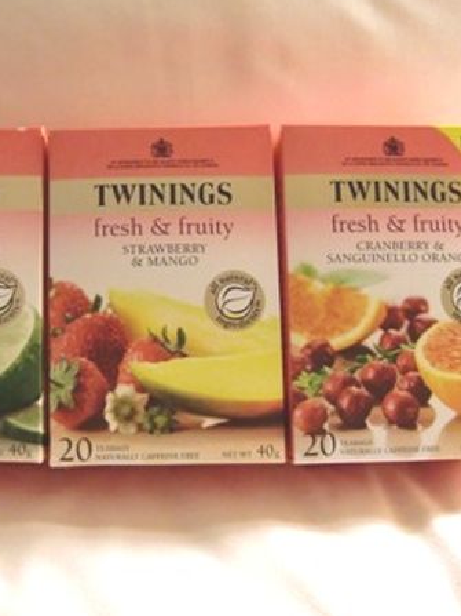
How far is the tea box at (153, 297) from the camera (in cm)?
31.0
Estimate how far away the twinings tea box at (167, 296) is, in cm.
31.0
